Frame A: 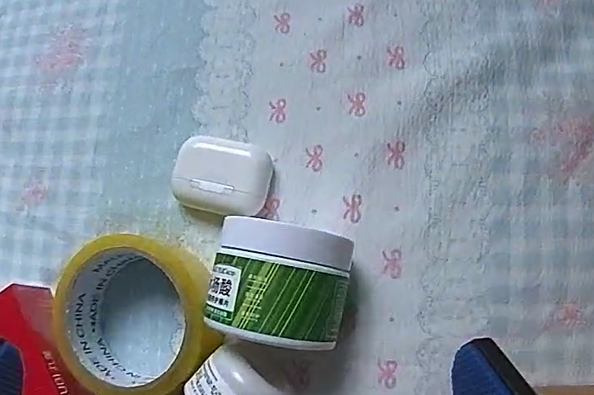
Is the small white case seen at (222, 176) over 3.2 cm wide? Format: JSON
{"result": true}

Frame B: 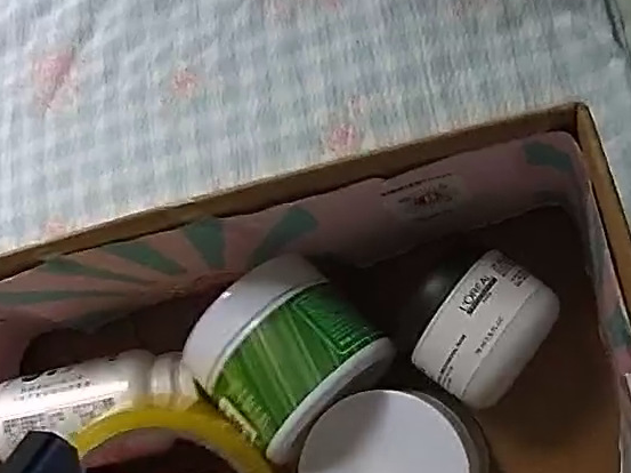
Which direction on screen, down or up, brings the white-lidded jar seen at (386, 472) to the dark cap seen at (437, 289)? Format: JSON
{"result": "up"}

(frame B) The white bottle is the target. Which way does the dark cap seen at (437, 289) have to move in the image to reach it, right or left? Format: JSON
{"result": "left"}

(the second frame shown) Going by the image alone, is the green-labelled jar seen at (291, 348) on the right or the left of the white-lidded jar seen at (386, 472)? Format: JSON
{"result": "left"}

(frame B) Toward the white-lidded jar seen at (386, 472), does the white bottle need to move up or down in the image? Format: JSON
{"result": "down"}

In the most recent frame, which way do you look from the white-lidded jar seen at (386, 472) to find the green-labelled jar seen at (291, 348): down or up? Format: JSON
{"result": "up"}

